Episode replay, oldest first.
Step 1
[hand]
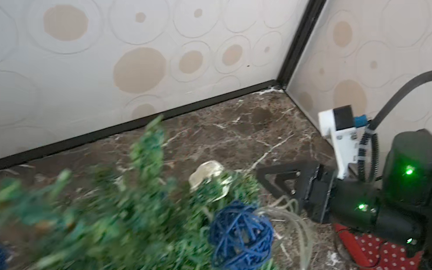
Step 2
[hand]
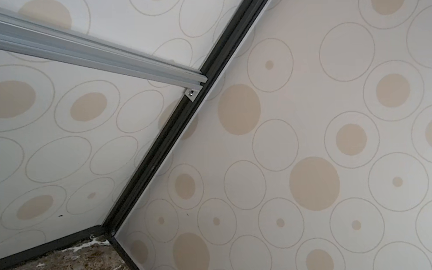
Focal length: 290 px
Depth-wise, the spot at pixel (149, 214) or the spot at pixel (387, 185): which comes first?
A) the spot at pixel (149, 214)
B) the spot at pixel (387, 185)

B

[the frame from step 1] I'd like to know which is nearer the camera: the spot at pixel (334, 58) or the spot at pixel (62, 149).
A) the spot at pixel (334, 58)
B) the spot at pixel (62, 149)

B

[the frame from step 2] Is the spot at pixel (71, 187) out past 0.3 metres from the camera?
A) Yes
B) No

A

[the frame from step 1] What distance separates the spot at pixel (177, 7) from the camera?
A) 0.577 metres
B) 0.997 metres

A

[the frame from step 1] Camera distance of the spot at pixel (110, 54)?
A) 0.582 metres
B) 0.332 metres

A

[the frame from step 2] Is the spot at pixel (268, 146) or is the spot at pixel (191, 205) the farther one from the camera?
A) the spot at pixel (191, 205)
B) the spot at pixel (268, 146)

A

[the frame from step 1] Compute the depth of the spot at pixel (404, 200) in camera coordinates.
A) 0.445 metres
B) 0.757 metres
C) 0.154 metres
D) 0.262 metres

D

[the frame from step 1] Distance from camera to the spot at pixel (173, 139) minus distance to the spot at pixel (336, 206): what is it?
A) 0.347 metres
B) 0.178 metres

A

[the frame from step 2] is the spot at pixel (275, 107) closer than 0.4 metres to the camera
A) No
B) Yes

A

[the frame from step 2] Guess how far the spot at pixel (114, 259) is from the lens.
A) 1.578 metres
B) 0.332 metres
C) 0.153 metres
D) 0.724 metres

D

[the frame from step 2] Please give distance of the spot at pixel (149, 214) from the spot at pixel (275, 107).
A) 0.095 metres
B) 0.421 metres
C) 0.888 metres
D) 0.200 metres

B

